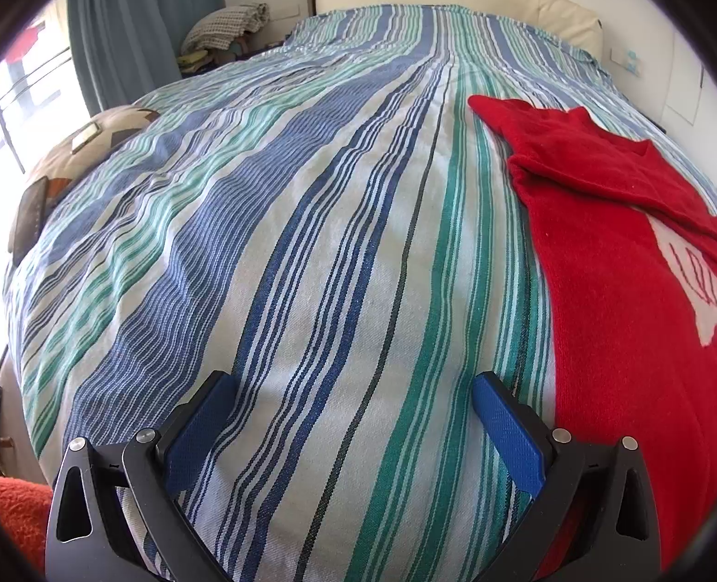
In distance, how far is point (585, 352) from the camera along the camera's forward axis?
0.282 ft

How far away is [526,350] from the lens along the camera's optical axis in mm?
96

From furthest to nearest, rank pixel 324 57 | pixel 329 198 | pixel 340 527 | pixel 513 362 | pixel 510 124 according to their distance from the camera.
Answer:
1. pixel 324 57
2. pixel 510 124
3. pixel 329 198
4. pixel 513 362
5. pixel 340 527

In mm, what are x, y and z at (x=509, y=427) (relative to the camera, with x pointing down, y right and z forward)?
(41, 46, 70)

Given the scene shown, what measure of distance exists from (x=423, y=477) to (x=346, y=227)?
10.9cm

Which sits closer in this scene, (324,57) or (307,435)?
(307,435)

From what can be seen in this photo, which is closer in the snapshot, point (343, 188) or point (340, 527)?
point (340, 527)

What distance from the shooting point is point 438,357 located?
0.311ft

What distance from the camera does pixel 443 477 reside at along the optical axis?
0.073 meters

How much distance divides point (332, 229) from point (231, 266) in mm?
51

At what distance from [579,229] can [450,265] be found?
86 mm

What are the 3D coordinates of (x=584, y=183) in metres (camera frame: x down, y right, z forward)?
(-0.072, 0.151, 0.136)

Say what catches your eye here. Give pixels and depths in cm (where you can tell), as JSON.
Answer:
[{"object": "patchwork cushion", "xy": [74, 154]}, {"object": "striped bedspread", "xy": [308, 246], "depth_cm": 12.7}, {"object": "red sweater", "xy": [627, 311]}]

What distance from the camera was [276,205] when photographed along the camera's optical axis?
0.479 feet

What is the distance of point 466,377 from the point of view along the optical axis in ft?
0.307

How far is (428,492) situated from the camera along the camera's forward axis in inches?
2.75

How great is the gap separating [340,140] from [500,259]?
5.56 inches

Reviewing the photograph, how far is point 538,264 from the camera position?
116 millimetres
